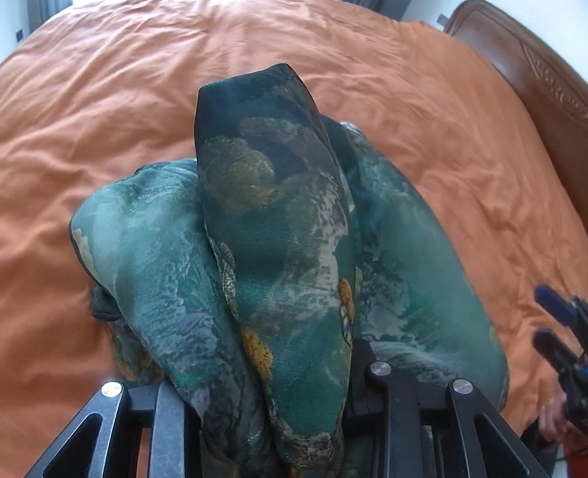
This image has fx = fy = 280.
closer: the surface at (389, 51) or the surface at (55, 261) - The surface at (55, 261)
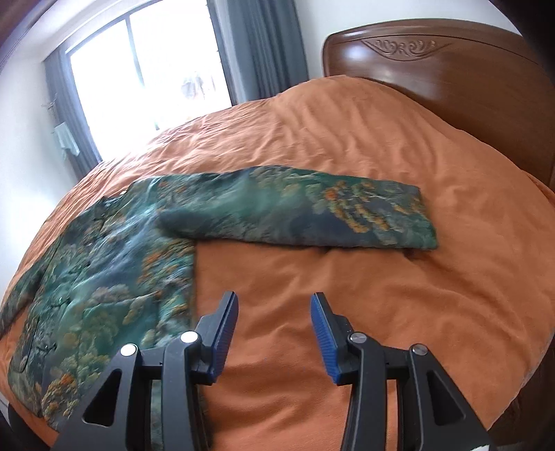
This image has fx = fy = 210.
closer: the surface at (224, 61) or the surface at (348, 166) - The surface at (348, 166)
